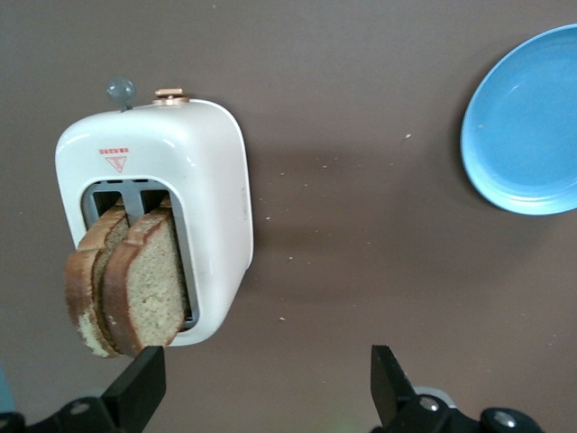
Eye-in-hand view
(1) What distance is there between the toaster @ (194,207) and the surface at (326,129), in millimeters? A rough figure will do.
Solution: Roughly 201 mm.
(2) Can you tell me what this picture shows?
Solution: A white toaster holding two slices of bread sits on a brownish-grey surface with a blue plate to the right and black gripper fingers at the bottom edge.
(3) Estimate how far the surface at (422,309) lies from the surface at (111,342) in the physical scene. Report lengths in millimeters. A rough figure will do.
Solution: Roughly 397 mm.
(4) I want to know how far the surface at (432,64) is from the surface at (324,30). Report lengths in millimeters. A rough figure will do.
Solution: Roughly 124 mm.
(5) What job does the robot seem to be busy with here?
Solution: Handling bread at a toaster
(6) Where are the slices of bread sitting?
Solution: In the toaster's slots
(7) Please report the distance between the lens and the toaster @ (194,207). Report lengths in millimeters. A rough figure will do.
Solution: Roughly 287 mm.
